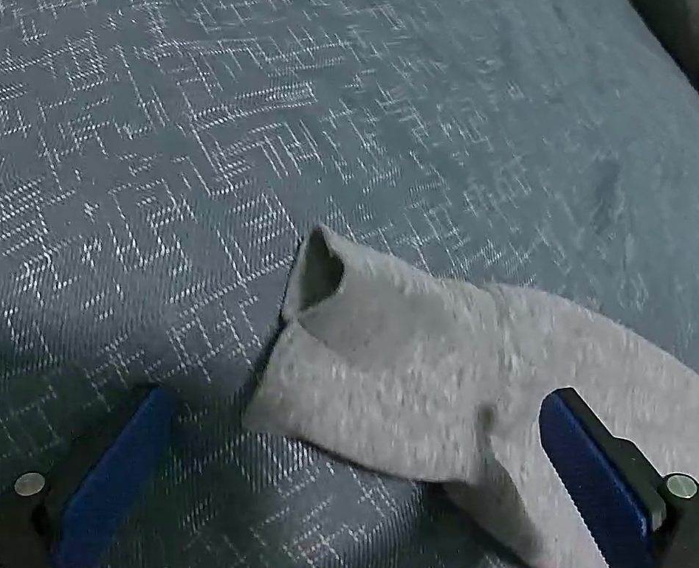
what depth is the spot at column 224, row 80 at
[m] Number only.
0.152
what depth is the spot at column 437, row 10 at
[m] Number only.
0.241
what depth is the spot at column 11, row 301 at
[m] Number only.
0.095
what depth is the spot at column 544, row 184 at
[m] Number only.
0.222
what depth is the spot at column 84, row 498 at
[m] Number only.
0.065
what depth is the spot at column 265, row 390 at
[m] Number only.
0.117
